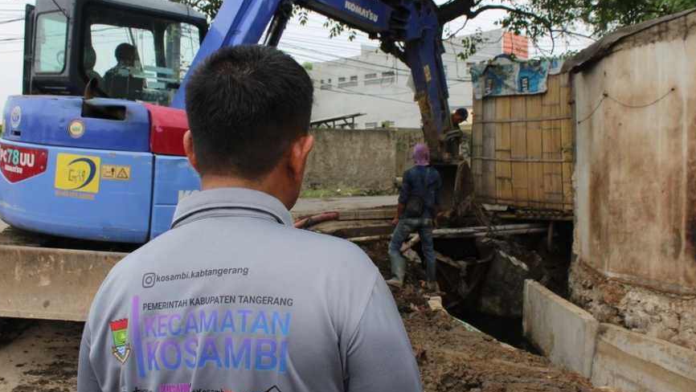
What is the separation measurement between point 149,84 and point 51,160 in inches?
51.2

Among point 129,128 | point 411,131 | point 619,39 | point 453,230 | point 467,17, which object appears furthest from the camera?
point 411,131

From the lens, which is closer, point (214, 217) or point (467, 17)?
point (214, 217)

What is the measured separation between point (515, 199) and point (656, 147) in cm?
389

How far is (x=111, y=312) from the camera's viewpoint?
4.04ft

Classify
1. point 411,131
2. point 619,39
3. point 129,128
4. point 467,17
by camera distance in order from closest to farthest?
1. point 129,128
2. point 619,39
3. point 467,17
4. point 411,131

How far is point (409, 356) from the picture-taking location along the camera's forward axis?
1.15 m

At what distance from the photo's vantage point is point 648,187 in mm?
5490

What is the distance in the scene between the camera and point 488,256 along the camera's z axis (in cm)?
889

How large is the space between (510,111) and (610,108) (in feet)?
10.8

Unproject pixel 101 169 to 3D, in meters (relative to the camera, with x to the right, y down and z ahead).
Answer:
(-1.76, -0.19, 4.66)

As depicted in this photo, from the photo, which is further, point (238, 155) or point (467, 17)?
point (467, 17)

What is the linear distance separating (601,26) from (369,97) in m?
28.0

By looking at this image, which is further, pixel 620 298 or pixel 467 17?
pixel 467 17

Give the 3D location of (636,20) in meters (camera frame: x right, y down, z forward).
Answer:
(4.13, -2.51, 9.29)

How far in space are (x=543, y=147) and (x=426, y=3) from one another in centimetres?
261

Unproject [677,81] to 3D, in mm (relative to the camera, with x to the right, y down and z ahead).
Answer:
(2620, -912, 5175)

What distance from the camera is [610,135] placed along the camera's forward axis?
6.07 meters

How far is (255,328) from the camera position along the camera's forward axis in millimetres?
1122

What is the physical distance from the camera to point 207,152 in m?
1.32

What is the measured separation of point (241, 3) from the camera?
607 centimetres

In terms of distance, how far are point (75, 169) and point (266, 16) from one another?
2.42 meters

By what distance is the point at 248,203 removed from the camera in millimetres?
1238
